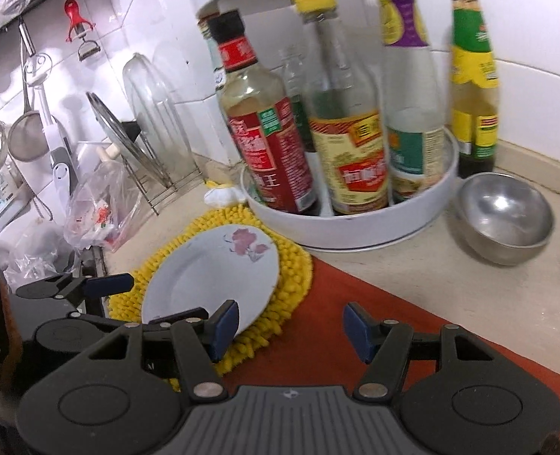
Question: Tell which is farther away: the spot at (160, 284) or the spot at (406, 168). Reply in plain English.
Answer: The spot at (160, 284) lies farther out.

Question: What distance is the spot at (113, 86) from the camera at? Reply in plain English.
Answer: The depth is 20.9 inches.

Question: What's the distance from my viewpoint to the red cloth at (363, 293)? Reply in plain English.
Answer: Estimated at 10.1 inches.

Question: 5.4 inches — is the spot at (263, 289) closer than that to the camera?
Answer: no

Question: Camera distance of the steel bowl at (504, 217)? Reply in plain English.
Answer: Roughly 9.3 inches from the viewpoint.

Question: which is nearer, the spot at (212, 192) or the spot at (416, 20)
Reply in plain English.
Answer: The spot at (416, 20) is closer.

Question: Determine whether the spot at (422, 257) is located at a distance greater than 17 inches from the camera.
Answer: no

